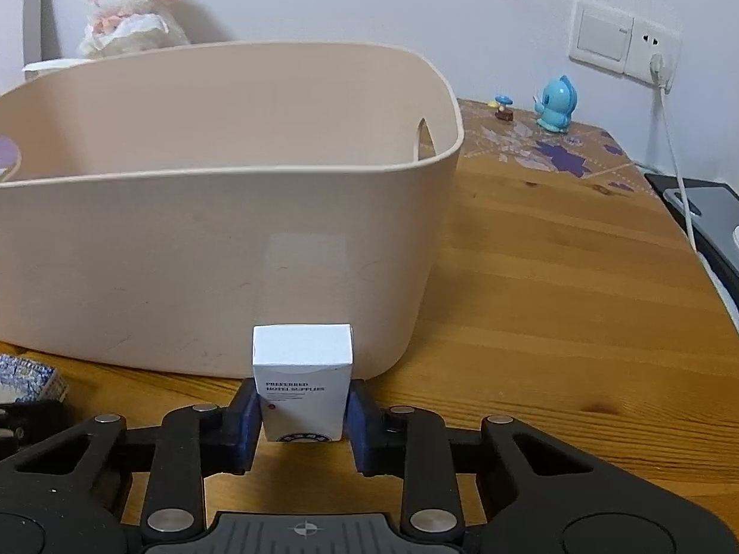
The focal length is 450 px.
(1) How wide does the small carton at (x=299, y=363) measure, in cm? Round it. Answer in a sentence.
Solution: A gripper closing on the small carton at (x=299, y=363) needs an opening of about 3cm.
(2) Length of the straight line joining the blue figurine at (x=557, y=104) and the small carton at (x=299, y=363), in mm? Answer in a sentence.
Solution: Between the blue figurine at (x=557, y=104) and the small carton at (x=299, y=363), the distance is 512mm.
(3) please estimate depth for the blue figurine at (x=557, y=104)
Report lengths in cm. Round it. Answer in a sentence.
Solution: The blue figurine at (x=557, y=104) lies at roughly 45cm from the camera.
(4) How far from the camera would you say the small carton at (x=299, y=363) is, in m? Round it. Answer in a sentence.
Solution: The small carton at (x=299, y=363) is at a depth of 0.12m.
